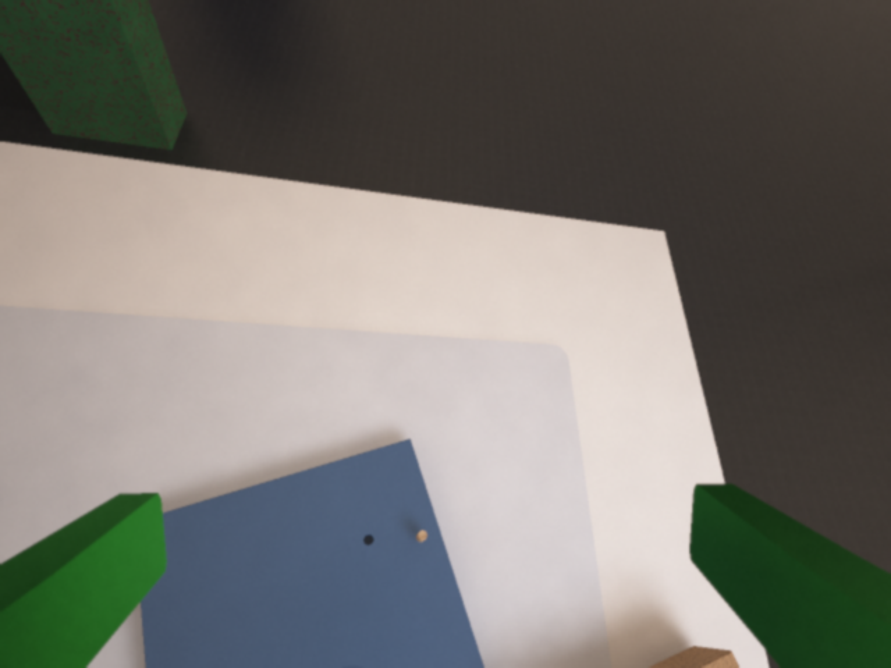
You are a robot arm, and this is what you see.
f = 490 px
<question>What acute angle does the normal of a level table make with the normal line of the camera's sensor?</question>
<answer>30°</answer>
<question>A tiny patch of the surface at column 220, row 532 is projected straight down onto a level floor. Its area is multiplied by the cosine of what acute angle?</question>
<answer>0°</answer>
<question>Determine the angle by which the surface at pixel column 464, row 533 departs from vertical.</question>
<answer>90°</answer>
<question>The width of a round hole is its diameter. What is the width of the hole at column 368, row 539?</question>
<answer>0.7 cm</answer>
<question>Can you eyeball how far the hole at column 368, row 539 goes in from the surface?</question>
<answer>0.8 cm</answer>
